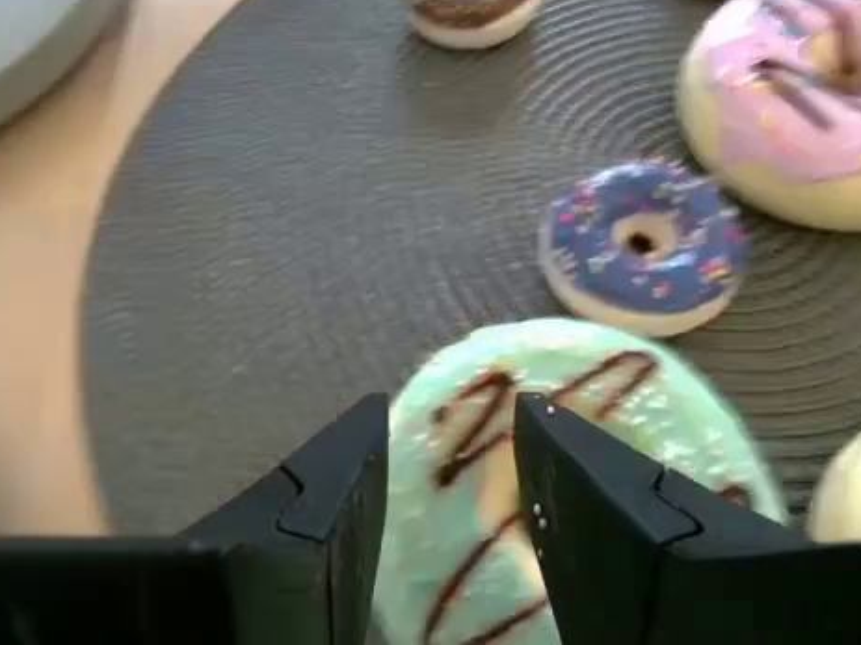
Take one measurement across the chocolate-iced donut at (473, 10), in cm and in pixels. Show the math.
Actual size ≈ 4.1 cm
Opposite edges: (413, 13), (534, 13)
Apparent size = 534 - 413 = 121 px
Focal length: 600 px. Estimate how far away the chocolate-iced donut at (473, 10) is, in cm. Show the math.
Depth = focal length · actual size / apparent size = 600 · 4.1 / 121 = 20.3 cm
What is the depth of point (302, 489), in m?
0.067
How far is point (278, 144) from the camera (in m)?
0.198
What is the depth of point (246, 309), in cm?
17.0
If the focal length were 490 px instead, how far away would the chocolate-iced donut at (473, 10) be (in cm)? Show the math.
Depth = focal length · actual size / apparent size = 490 · 4.1 / 121 = 16.6 cm
